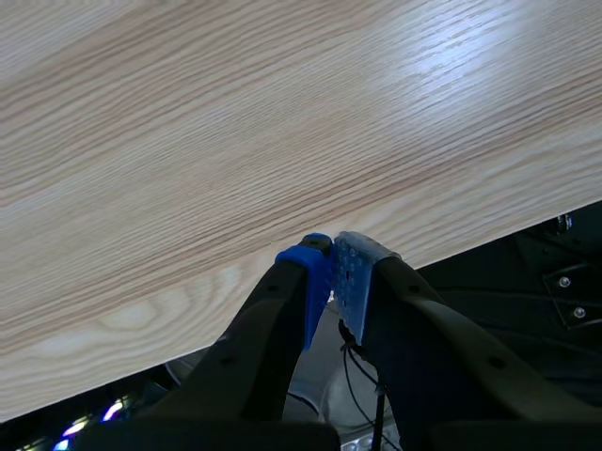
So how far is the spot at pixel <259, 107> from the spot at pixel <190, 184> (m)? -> 0.054 m.
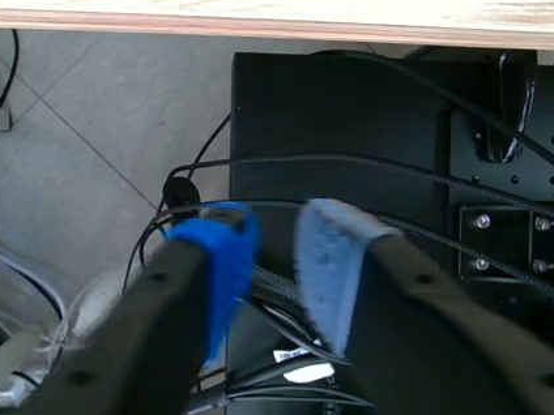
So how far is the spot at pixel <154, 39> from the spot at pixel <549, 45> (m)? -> 0.708 m.
